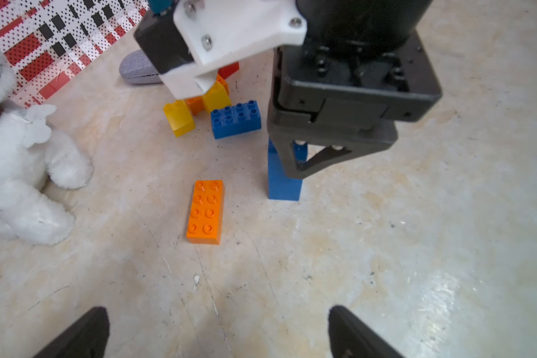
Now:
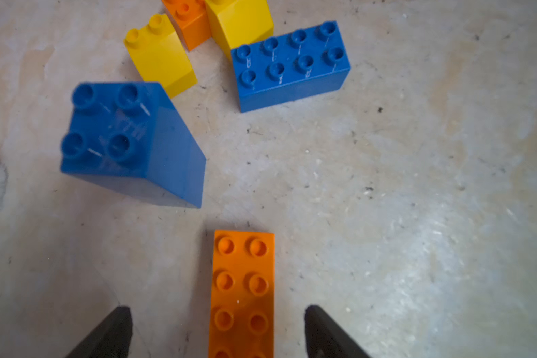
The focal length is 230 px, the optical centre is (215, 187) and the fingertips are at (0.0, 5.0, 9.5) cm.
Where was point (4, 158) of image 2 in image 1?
[93, 162]
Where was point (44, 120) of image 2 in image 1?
[117, 145]
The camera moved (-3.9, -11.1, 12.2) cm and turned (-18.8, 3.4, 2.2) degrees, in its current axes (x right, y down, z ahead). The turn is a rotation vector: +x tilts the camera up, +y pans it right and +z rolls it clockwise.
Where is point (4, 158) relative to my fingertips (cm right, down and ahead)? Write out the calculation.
Match in image 1: (93, 162)
Lens distortion: small
Without the rotation = (93, 162) rotated by (18.8, -3.4, -2.2) degrees = (59, 83)
Disparity in y = 83 − 158 = -75 px
Pixels from centre = 83 − 187 = -104 px
Depth = (focal length × move down − pixels from centre × move ahead) / disparity = (230 × (-11.1) − (-104) × 12.2) / (-75) = (-2553 − (-1268.8)) / (-75) = -1284.2 / (-75) = 17.1 cm
Right of the camera ≈ -15.8 cm
Down from the camera ≈ -2.0 cm
From the fingertips = (right, down, depth) − fingertips = (-15.8, -2.0, 17.1) − (0.0, 5.0, 9.5) = (-15.8, -7.0, 7.6) cm
Is that point where the fingertips would close? no
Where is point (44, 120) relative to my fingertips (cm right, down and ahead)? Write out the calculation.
Match in image 1: (117, 145)
Lens distortion: small
Without the rotation = (117, 145) rotated by (18.8, -3.4, -2.2) degrees = (83, 61)
Disparity in y = 61 − 120 = -59 px
Pixels from centre = 61 − 187 = -126 px
Depth = (focal length × move down − pixels from centre × move ahead) / disparity = (230 × (-11.1) − (-126) × 12.2) / (-59) = (-2553 − (-1537.2)) / (-59) = -1015.8 / (-59) = 17.2 cm
Right of the camera ≈ -12.8 cm
Down from the camera ≈ -4.7 cm
From the fingertips = (right, down, depth) − fingertips = (-12.8, -4.7, 17.2) − (0.0, 5.0, 9.5) = (-12.8, -9.7, 7.7) cm
Is that point where the fingertips would close? no
